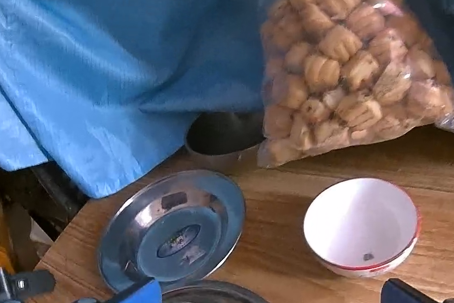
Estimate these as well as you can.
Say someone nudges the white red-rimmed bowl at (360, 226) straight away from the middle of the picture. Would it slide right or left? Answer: right
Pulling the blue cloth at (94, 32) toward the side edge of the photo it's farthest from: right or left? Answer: right
